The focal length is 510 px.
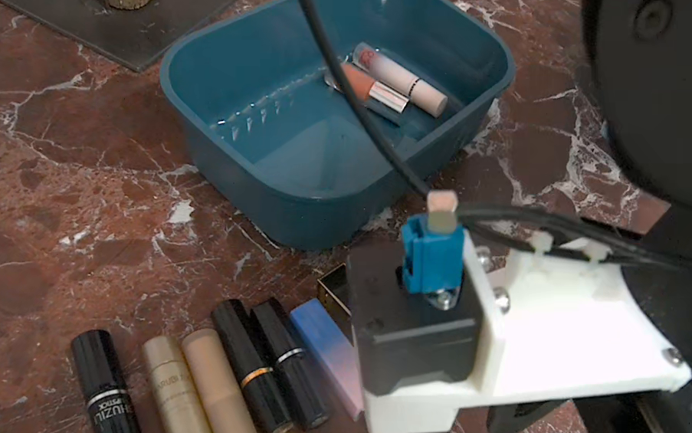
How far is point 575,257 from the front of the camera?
147mm

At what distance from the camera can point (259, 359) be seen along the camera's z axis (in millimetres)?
281

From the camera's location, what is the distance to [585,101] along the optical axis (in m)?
0.511

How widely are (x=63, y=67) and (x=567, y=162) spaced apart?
418 mm

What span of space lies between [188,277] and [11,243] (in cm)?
10.7

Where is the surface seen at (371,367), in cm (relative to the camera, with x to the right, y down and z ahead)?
(0.6, 3.6, 12.4)

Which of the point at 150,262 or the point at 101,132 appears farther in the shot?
the point at 101,132

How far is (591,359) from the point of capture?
0.424 ft

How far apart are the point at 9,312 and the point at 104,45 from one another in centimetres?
23.6

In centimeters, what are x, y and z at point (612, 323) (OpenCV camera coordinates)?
(7.6, 2.9, 13.8)

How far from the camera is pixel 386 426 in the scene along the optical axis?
13.5 cm

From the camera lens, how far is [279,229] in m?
0.332

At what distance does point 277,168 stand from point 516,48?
0.307 m

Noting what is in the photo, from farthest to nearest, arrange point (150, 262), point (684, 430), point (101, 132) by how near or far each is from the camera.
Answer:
point (101, 132)
point (150, 262)
point (684, 430)

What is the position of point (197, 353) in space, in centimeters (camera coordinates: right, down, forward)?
(-8.0, 7.2, 27.9)

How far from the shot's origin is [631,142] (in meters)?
0.084

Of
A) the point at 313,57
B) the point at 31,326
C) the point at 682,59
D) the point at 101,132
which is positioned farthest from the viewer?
the point at 313,57

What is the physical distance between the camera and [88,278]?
12.67 inches

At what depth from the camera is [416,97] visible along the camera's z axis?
1.493 feet

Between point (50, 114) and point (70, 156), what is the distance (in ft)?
0.146

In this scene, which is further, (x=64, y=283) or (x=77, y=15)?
(x=77, y=15)

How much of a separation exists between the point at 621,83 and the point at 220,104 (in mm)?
358

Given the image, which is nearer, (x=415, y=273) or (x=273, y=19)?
(x=415, y=273)
